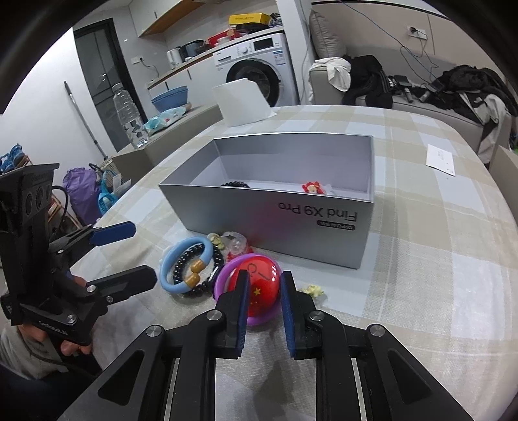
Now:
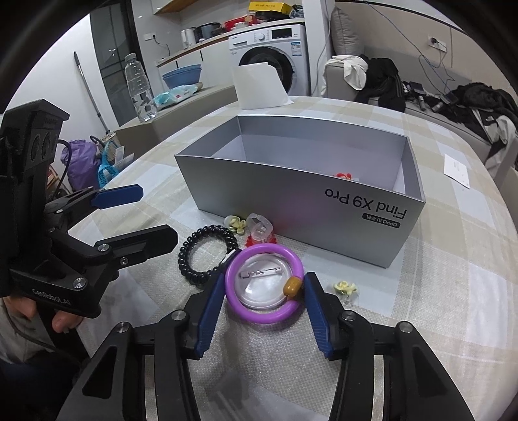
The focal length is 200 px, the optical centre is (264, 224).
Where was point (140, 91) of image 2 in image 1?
[130, 119]
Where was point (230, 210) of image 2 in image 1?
[212, 228]
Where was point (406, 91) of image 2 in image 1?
[392, 85]
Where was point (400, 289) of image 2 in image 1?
[372, 288]
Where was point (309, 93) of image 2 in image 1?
[298, 100]
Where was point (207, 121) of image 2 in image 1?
[196, 143]
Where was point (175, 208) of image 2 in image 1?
[167, 230]
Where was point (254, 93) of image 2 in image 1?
[237, 110]
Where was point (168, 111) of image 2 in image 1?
[160, 135]
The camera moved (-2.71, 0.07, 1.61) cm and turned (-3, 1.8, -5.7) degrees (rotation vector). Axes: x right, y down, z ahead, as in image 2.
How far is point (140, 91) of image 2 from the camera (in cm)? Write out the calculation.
Match in image 1: (130, 119)
Lens distortion: too large to triangulate
Depth by eye: about 36.7 cm
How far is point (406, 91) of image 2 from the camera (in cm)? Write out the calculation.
Match in image 1: (392, 85)
Lens distortion: too large to triangulate
Depth by eye: about 78.0 cm
